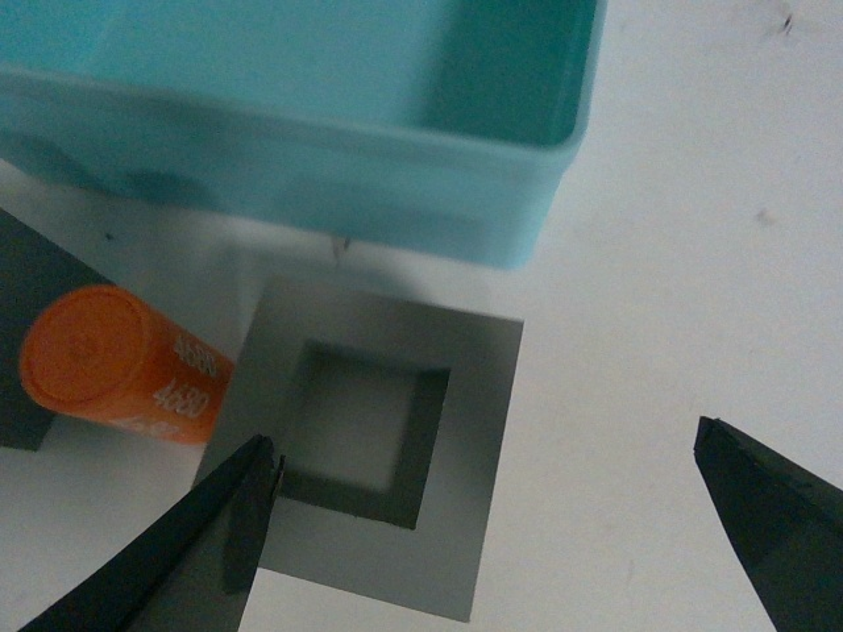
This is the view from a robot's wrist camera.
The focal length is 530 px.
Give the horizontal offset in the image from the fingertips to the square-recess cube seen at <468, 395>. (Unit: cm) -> 0.6 to the right
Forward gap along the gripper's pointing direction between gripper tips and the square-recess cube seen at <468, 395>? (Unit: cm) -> 4.9
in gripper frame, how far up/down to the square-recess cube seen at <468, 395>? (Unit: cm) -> 2.7 down
